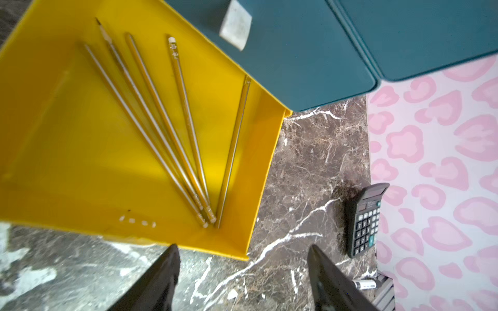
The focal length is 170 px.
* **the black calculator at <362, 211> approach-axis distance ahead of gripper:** 207 millimetres
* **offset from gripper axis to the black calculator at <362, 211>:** Right 243 millimetres, down 168 millimetres
